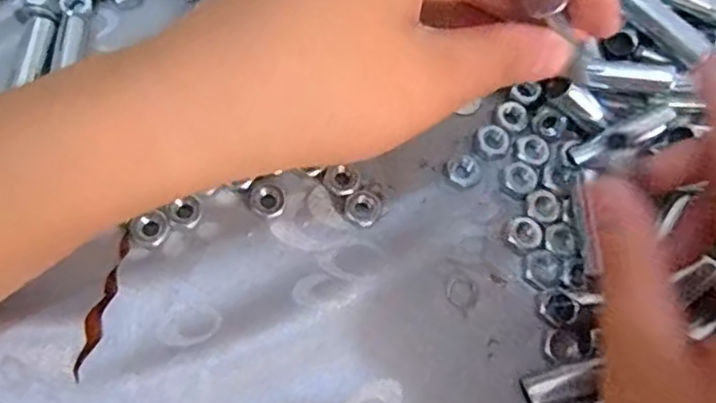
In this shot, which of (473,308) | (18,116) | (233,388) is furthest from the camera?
(473,308)

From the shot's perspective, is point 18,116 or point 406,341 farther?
point 406,341

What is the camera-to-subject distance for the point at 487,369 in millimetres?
236

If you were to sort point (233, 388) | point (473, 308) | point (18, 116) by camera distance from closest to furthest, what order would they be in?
point (18, 116)
point (233, 388)
point (473, 308)

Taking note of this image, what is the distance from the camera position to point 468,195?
25.4 centimetres

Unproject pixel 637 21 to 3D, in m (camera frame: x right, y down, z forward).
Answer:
(0.108, -0.071, 0.261)

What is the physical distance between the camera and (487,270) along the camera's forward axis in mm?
247

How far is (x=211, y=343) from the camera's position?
220 millimetres

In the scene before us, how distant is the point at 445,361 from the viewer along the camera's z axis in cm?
23.4

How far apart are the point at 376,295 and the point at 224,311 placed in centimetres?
5.5

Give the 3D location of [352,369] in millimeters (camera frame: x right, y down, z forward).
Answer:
(-3, 57, 226)

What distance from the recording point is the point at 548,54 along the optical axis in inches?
7.54

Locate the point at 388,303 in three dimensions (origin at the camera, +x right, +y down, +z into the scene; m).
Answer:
(0.010, 0.036, 0.235)

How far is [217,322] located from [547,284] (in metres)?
0.12

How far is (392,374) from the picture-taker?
0.23 metres

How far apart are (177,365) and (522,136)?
0.518 feet

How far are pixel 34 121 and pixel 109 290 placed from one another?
0.272 feet

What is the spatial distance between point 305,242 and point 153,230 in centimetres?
5.6

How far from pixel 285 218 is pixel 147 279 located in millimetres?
55

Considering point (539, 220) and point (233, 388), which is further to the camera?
point (539, 220)

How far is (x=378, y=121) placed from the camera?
0.17m

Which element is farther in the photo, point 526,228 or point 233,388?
point 526,228

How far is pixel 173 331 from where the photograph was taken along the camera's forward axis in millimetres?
219
